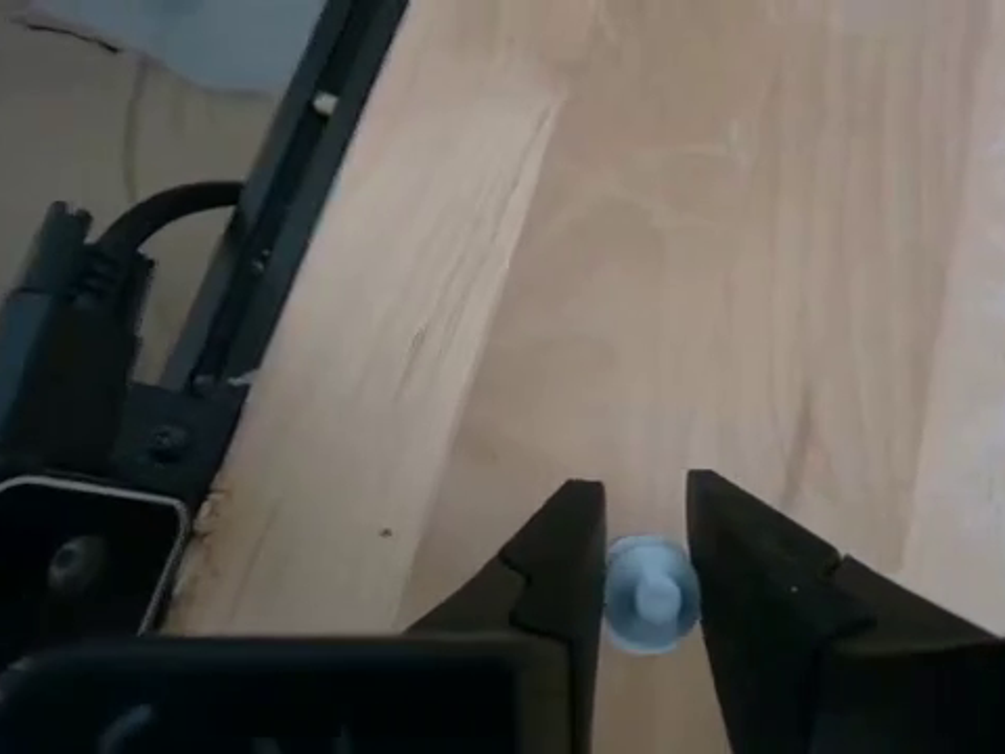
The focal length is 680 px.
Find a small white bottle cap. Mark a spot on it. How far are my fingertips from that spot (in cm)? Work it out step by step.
Where the fingertips would meet: pixel (644, 497), depth ≈ 10.9 cm
Small white bottle cap: pixel (643, 597), depth ≈ 9.5 cm
Ahead = object depth - fingertip depth = 9.5 - 10.9 = -1.4 cm
Right of the fingertips ≈ -0.1 cm
Down from the fingertips ≈ 1.2 cm
Distance = sqrt(ahead^2 + right^2 + down^2) = sqrt((-1.4)^2 + (-0.1)^2 + 1.2^2) = 1.8 cm
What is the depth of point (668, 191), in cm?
15.2
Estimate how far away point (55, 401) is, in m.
0.105
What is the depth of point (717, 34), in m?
0.161
